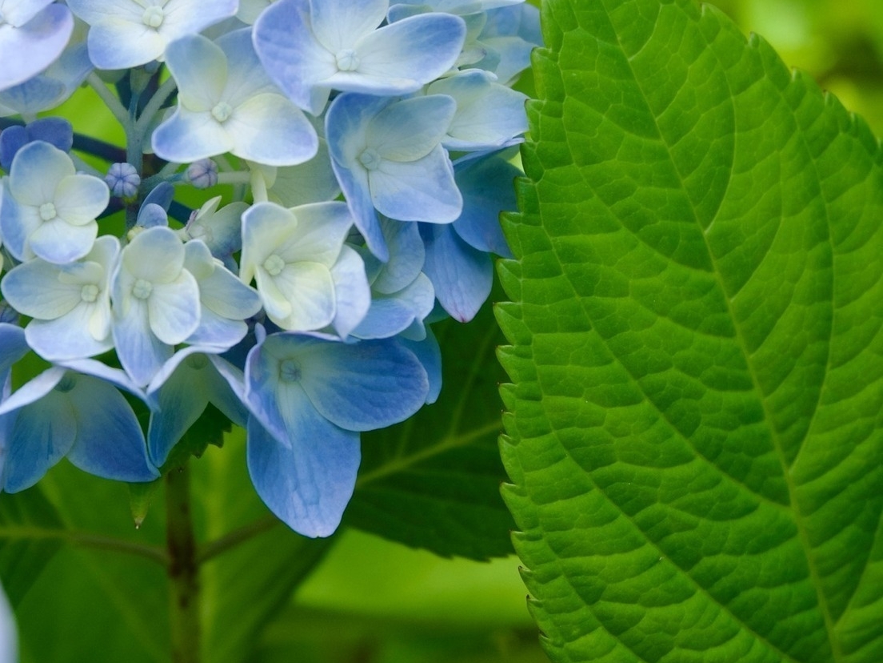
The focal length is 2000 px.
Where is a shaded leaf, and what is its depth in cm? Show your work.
Position in the image: (444, 458)
Edge pixels: (418, 544), (490, 299)
Size in pixels = √((490 − 418)² + (544 − 299)²) = 255 px
Physical size ≈ 4.3 cm
Depth = focal length × physical size / size in pixels = 2000 × 4.3 / 255 = 33.7 cm
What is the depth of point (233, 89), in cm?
29.3
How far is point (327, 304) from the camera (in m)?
0.28
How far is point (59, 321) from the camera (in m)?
0.29
